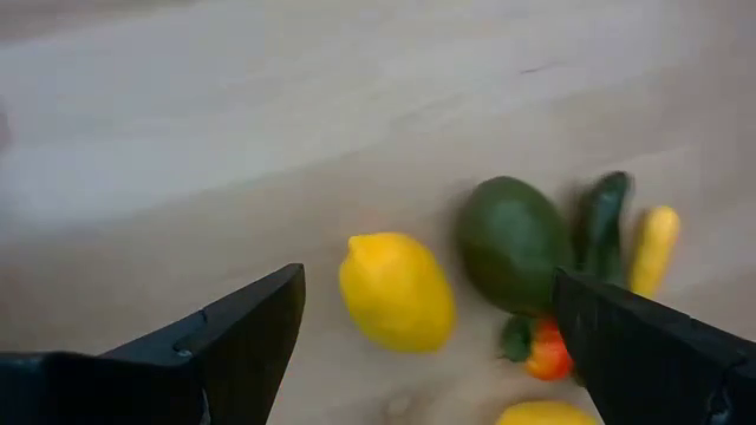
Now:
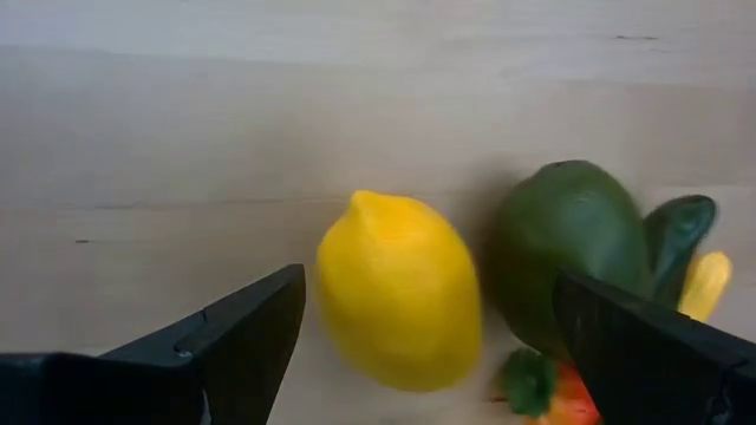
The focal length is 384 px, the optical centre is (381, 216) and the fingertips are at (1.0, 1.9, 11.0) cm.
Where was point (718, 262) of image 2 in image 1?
[665, 215]
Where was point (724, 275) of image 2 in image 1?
[672, 225]
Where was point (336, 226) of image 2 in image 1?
[343, 259]
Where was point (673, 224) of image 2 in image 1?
[601, 199]
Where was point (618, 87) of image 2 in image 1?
[535, 107]
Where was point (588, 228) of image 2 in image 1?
[509, 228]
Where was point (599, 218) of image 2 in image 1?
[514, 217]
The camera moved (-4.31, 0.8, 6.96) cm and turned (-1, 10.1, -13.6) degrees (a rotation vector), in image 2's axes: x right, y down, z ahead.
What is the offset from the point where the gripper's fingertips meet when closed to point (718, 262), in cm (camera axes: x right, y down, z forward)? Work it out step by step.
Same point in image 1: (665, 215)
Lens distortion: small
Corrected for the turn = (665, 215) rotated by (1, -10.1, 13.6) degrees = (566, 261)
Parallax in x = 566 - 718 = -152 px
Pixels from centre = 566 - 381 = 185 px
Depth = (focal length · move right - pixels from centre · move ahead) / parallax = (384 · (-4.31) - 185 · 6.96) / (-152) = (-1655.04 - 1287.6) / (-152) = -2942.64 / (-152) = 19.4 cm
Right of the camera ≈ 17.3 cm
Down from the camera ≈ 2.4 cm
Offset = (right, down, depth) - fingertips = (17.3, 2.4, 19.4) - (1.0, 1.9, 11.0) = (16.3, 0.5, 8.4) cm
Between the fingers? no
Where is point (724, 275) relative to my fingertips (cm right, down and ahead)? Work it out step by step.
Same point in image 1: (672, 225)
Lens distortion: small
Corrected for the turn = (672, 225) rotated by (1, -10.1, 13.6) degrees = (569, 271)
Parallax in x = 569 - 724 = -155 px
Pixels from centre = 569 - 381 = 188 px
Depth = (focal length · move right - pixels from centre · move ahead) / parallax = (384 · (-4.31) - 188 · 6.96) / (-155) = (-1655.04 - 1308.48) / (-155) = -2963.52 / (-155) = 19.1 cm
Right of the camera ≈ 17.3 cm
Down from the camera ≈ 3.0 cm
Offset = (right, down, depth) - fingertips = (17.3, 3.0, 19.1) - (1.0, 1.9, 11.0) = (16.3, 1.1, 8.1) cm
Between the fingers? no
